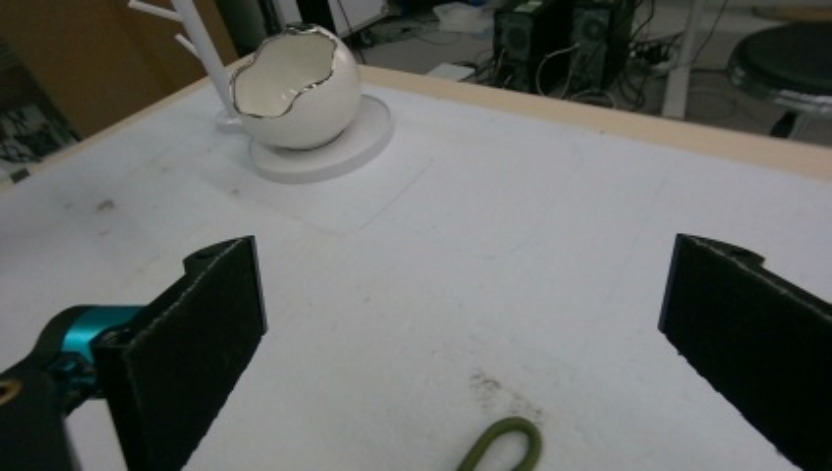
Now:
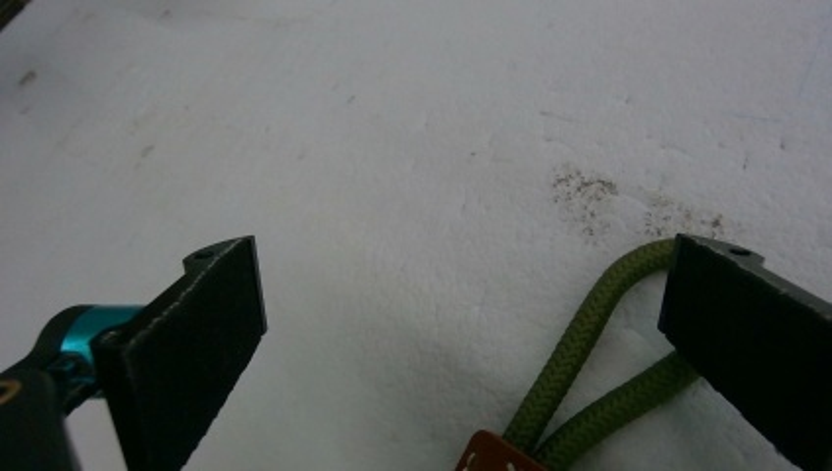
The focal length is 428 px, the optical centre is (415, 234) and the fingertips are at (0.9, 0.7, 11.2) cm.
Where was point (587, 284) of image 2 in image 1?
[478, 433]
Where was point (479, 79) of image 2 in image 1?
[442, 308]
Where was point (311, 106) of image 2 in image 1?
[341, 297]
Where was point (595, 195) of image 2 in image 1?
[490, 387]
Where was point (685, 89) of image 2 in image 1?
[537, 340]
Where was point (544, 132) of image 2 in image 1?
[470, 348]
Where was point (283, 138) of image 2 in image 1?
[321, 313]
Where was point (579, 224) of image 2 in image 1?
[480, 402]
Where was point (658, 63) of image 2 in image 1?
[527, 323]
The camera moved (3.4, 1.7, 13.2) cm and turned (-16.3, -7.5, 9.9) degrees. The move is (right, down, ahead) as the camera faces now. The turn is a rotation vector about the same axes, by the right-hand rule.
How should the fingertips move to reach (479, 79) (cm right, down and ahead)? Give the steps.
Match in image 1: (442, 308)
Lens distortion: small
With the camera's turn undone = (442, 308) rotated by (16.3, 7.5, -9.9) degrees = (501, 175)
Parallax in y = 175 - 79 = 96 px
Pixels from centre = 175 - 234 = -59 px
Depth = (focal length * move down - pixels from centre * move ahead) / parallax = (428 * 1.7 - (-59) * 13.2) / 96 = (727.6 - (-778.8)) / 96 = 1506.4 / 96 = 15.7 cm
Right of the camera = (x - centre x) * depth / focal length = (479 - 415) * 15.7 / 428 = 2.3 cm
Down from the camera = (y - centre y) * depth / focal length = (79 - 234) * 15.7 / 428 = -5.7 cm
Offset = (right, down, depth) - fingertips = (2.3, -5.7, 15.7) - (0.9, 0.7, 11.2) = (1.4, -6.4, 4.5) cm
Between the fingers? no
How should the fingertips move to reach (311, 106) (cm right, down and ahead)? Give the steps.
Match in image 1: (341, 297)
Lens distortion: small
With the camera's turn undone = (341, 297) rotated by (16.3, 7.5, -9.9) degrees = (399, 182)
Parallax in x = 399 - 311 = 88 px
Pixels from centre = 399 - 415 = -16 px
Depth = (focal length * move right - pixels from centre * move ahead) / parallax = (428 * 3.4 - (-16) * 13.2) / 88 = (1455.2 - (-211.2)) / 88 = 1666.4 / 88 = 18.9 cm
Right of the camera = (x - centre x) * depth / focal length = (311 - 415) * 18.9 / 428 = -4.6 cm
Down from the camera = (y - centre y) * depth / focal length = (106 - 234) * 18.9 / 428 = -5.7 cm
Offset = (right, down, depth) - fingertips = (-4.6, -5.7, 18.9) - (0.9, 0.7, 11.2) = (-5.5, -6.4, 7.7) cm
Between the fingers? no
